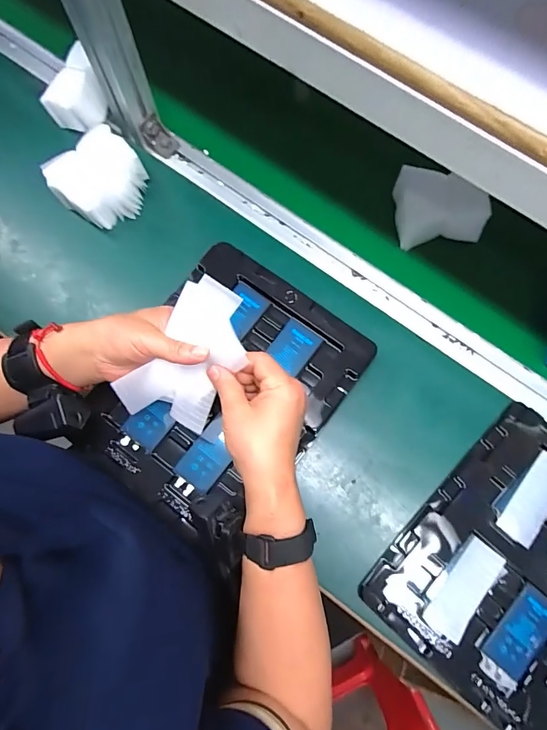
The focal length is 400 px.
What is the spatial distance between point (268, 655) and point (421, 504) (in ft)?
0.728

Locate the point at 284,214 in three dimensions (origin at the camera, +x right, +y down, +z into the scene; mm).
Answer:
(14, -187, 528)

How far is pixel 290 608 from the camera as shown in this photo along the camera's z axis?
0.301 metres

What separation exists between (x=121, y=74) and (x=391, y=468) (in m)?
0.533

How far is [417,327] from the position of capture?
0.488 metres

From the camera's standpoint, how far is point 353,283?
1.663ft

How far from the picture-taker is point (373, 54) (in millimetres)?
304

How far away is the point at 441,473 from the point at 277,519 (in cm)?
22.4

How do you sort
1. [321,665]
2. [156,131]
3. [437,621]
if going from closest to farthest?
[321,665]
[437,621]
[156,131]

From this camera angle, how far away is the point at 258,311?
1.485 ft

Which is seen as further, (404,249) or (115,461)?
(404,249)

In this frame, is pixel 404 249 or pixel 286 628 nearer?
pixel 286 628

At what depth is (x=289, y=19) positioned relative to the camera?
0.321m

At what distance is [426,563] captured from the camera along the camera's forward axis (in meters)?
0.398

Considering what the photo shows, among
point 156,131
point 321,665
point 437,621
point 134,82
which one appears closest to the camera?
point 321,665

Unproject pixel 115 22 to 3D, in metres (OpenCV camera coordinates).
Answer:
(-0.157, -0.336, 0.432)

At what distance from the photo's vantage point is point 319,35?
31.6 cm

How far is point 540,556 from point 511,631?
8.2cm

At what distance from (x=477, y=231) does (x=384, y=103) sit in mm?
232

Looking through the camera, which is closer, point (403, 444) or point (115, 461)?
point (115, 461)

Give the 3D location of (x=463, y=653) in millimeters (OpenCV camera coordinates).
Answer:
(190, 289, 373)

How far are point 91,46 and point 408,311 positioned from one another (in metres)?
0.449

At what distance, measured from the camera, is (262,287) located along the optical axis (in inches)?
18.03
